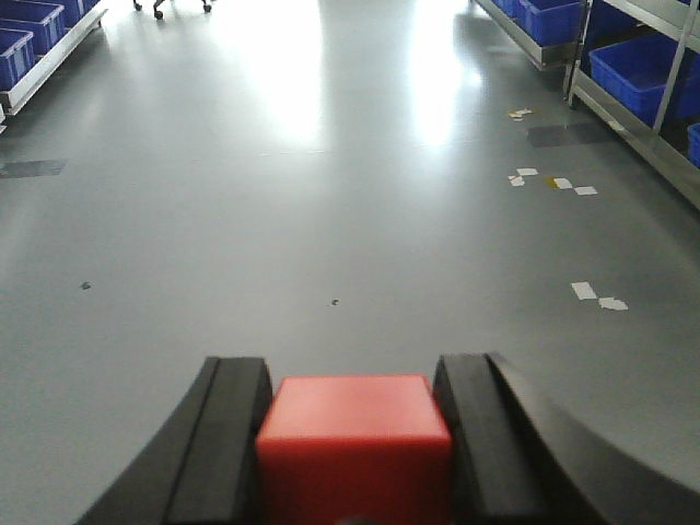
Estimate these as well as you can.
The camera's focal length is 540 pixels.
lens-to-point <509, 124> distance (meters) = 2.36
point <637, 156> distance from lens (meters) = 2.09
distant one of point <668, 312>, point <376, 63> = point <376, 63>
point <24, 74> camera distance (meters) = 2.41
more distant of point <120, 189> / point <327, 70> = point <327, 70>
